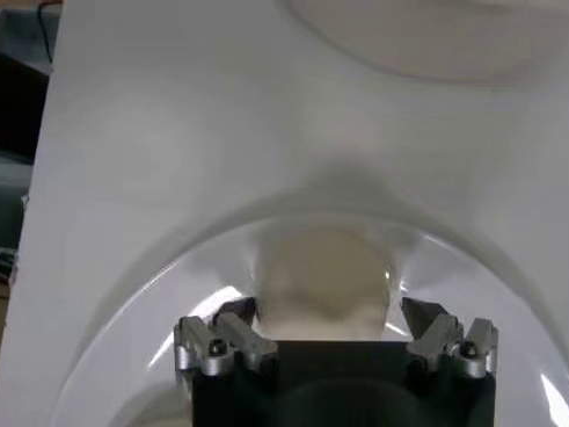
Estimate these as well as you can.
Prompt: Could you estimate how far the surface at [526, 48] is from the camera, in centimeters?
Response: Around 27.2 cm

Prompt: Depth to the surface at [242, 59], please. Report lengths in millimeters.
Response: Around 274 mm

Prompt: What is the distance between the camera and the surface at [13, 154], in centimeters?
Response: Around 72.9 cm

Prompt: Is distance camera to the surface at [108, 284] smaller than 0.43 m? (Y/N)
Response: Y

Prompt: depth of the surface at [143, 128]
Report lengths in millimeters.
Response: Around 267 mm

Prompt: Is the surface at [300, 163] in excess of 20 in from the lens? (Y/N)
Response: N

